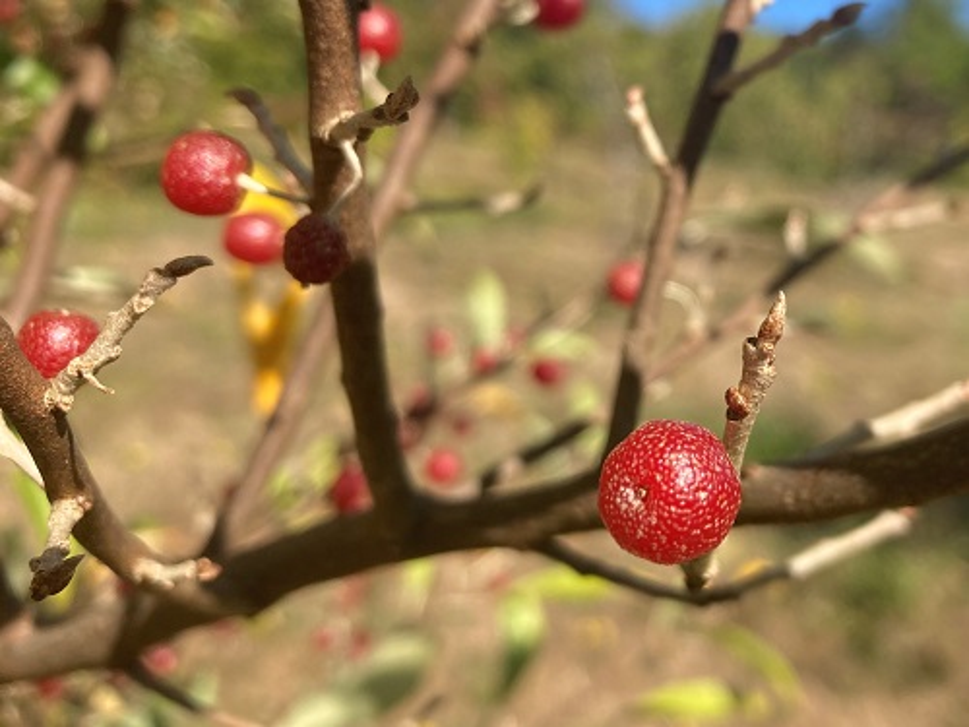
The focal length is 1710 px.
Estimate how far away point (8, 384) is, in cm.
10.0
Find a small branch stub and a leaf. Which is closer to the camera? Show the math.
Small branch stub: at (752, 380), depth ≈ 9.9 cm
Leaf: at (518, 636), depth ≈ 26.7 cm
Compare the depths: 9.9 < 26.7
Closer: small branch stub
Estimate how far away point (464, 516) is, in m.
0.132
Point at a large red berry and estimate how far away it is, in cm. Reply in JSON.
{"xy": [669, 491], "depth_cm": 9.9}
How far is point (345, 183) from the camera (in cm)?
10.9
